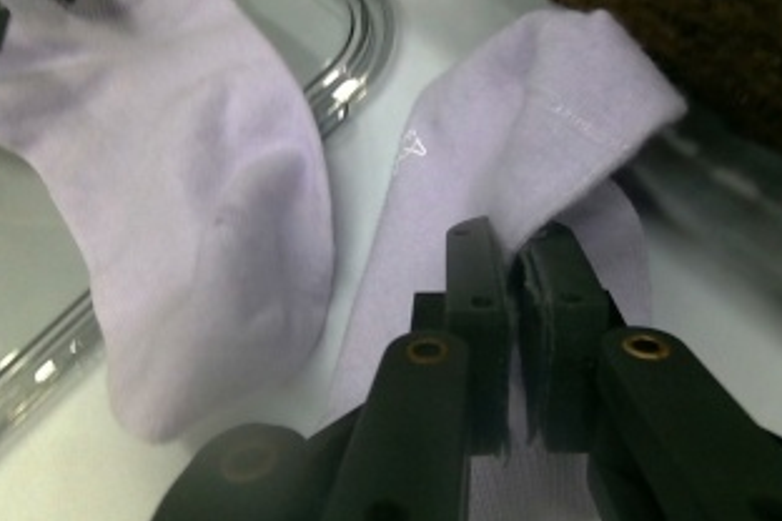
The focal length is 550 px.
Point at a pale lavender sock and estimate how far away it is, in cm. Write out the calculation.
Location: (136, 91)
Opposite edges: (67, 220), (295, 83)
Size in pixels = √((295 − 67)² + (220 − 83)²) = 266 px
Real size ≈ 7.9 cm
Depth = focal length × real size / size in pixels = 550 × 7.9 / 266 = 16.3 cm
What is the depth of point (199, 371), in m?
0.110
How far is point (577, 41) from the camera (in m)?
0.096
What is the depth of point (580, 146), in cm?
9.2
